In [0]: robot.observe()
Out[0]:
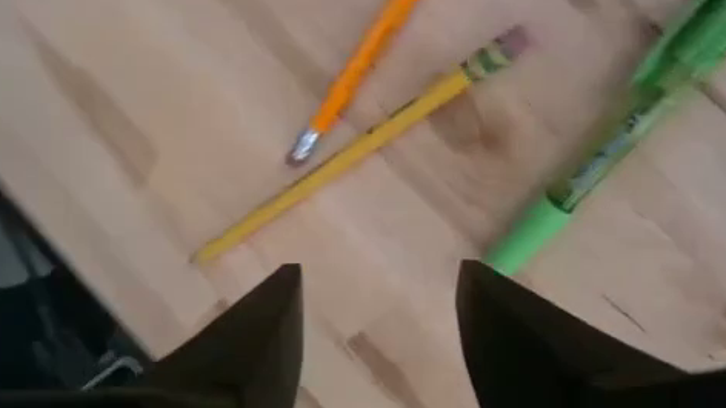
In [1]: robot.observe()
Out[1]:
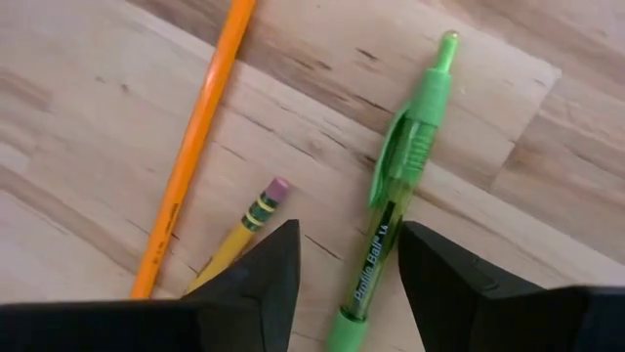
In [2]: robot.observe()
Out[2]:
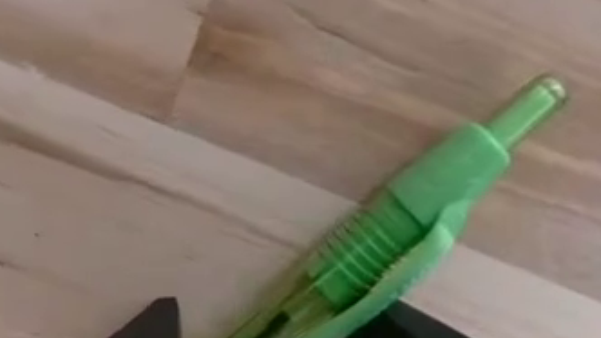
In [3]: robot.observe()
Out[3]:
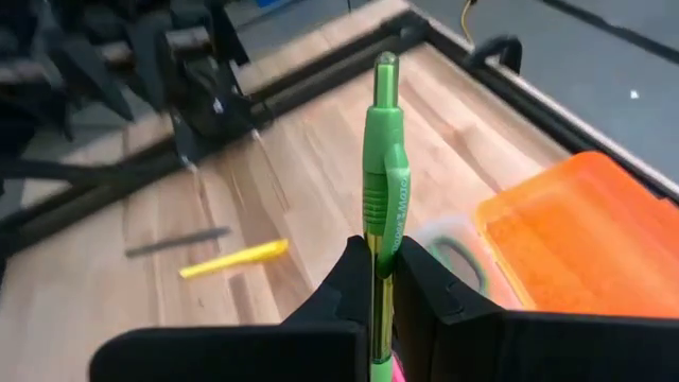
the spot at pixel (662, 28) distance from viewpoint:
1586 millimeters
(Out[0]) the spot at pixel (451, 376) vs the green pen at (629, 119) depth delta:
63 millimeters
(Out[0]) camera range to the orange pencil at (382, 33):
163 millimeters
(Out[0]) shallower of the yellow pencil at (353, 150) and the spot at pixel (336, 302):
The yellow pencil at (353, 150)
